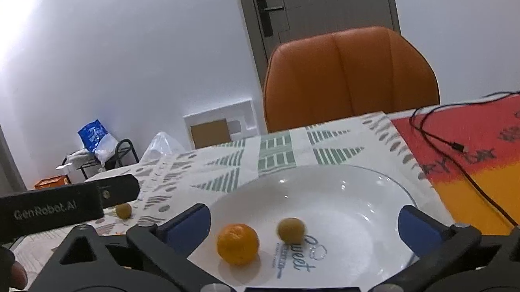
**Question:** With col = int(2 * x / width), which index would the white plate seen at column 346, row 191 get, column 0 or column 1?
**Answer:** Column 1.

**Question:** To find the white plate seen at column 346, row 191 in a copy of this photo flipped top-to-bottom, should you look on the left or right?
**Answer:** Right.

